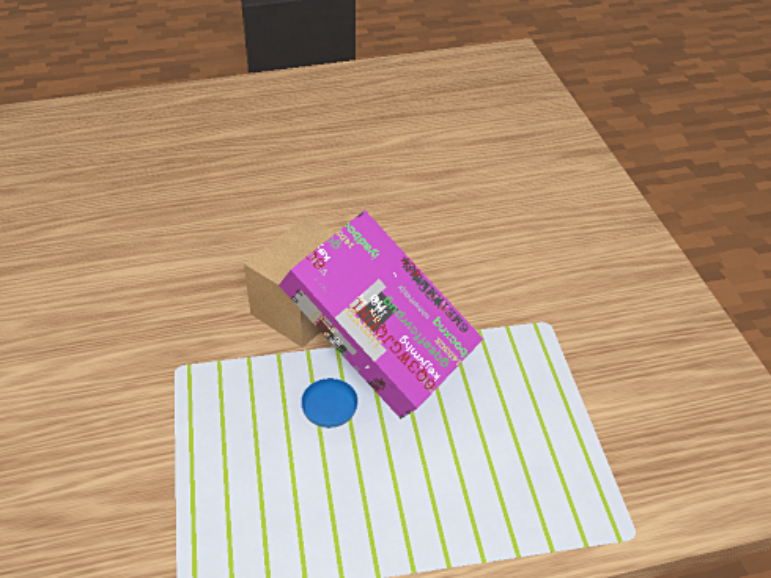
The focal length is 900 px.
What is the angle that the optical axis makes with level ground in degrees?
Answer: About 46°
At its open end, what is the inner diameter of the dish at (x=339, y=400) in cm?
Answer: About 5.8 centimetres
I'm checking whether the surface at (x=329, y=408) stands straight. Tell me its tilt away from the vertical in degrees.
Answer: About 90°
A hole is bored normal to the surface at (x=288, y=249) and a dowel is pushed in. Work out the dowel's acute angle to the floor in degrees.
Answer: About 90°
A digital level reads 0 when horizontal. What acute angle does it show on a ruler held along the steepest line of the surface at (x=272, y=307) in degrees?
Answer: About 90°
